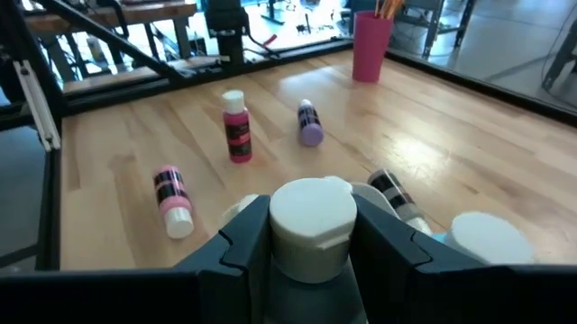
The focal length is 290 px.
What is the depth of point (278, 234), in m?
0.085
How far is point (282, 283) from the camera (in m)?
0.091
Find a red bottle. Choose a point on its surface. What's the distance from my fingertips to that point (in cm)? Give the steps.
Where the fingertips would meet: pixel (315, 209), depth ≈ 10.9 cm
Red bottle: pixel (235, 113), depth ≈ 37.5 cm
Forward = object depth - fingertip depth = 37.5 - 10.9 = 26.6 cm
Right of the fingertips ≈ -7.6 cm
Down from the fingertips ≈ -7.7 cm
Total distance = √(forward² + right² + down²) = √(26.6² + (-7.6)² + (-7.7)²) = 28.7 cm
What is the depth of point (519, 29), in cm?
382.2
